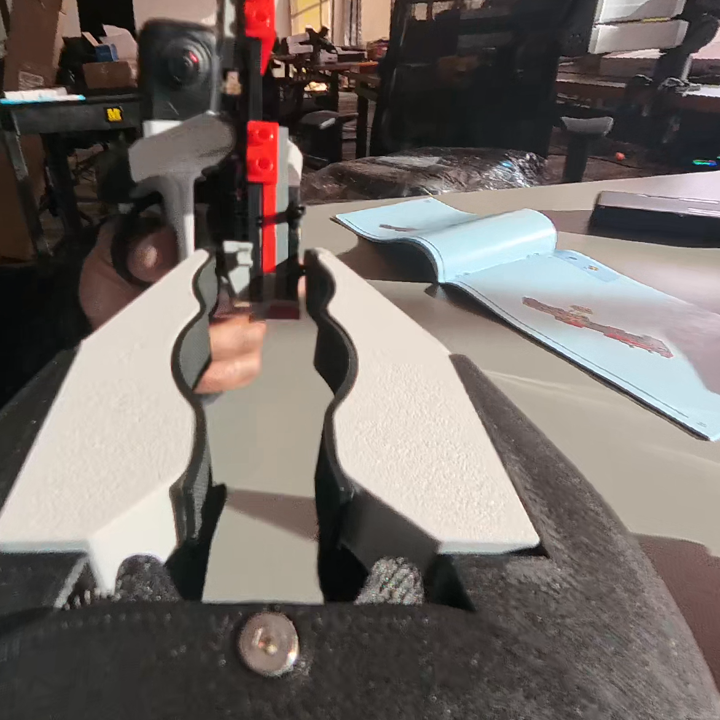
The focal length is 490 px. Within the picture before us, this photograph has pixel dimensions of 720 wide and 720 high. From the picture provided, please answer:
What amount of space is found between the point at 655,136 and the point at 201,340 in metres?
1.42

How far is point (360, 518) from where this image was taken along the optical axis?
0.246 feet

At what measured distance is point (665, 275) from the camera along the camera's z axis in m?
0.43

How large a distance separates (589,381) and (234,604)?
293 millimetres

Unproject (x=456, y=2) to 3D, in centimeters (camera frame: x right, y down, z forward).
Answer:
(25.3, -97.3, 129.9)

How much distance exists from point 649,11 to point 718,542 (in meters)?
1.30

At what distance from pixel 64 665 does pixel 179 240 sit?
0.15 meters

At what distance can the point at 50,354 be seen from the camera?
0.27m

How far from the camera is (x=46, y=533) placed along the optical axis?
0.06m

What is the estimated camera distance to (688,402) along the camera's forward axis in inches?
11.87

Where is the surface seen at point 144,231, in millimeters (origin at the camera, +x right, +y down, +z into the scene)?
(-90, -54, 188)

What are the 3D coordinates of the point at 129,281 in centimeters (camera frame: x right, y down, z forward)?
(-10.1, -3.5, 19.8)

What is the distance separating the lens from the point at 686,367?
32.8 cm

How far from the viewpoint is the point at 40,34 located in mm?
1863

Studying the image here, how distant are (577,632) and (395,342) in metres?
0.05

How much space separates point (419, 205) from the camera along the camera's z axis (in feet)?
1.84

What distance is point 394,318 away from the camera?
109mm
